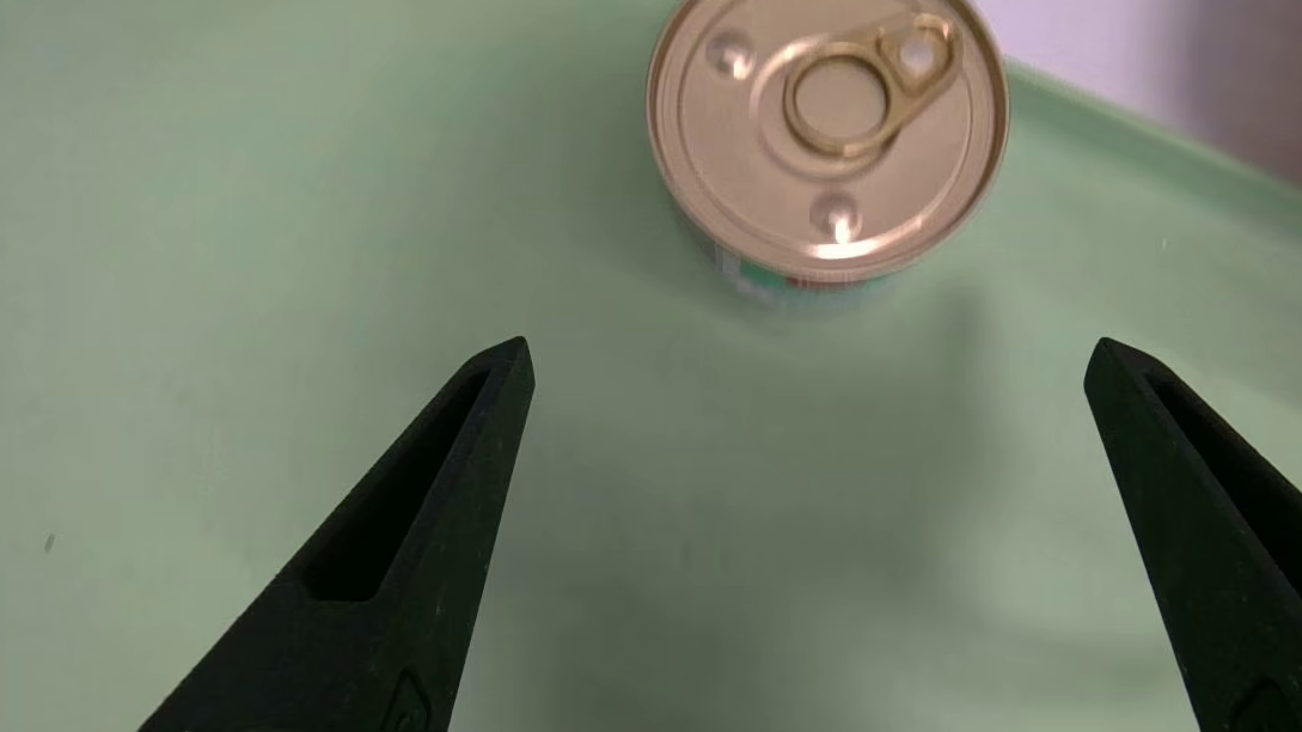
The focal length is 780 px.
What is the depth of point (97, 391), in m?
0.168
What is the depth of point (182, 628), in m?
0.162
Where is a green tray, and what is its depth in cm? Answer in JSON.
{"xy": [316, 178], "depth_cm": 17.6}
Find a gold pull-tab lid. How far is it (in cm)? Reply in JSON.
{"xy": [905, 47], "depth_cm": 14.5}
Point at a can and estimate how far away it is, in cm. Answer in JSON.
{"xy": [825, 74], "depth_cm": 14.5}
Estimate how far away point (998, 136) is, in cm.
14.4
